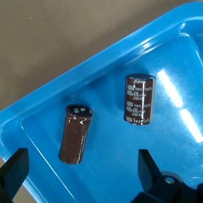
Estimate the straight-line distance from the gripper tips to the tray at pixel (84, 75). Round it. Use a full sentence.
Right now, the tray at pixel (84, 75) is 8 centimeters from the gripper tips.

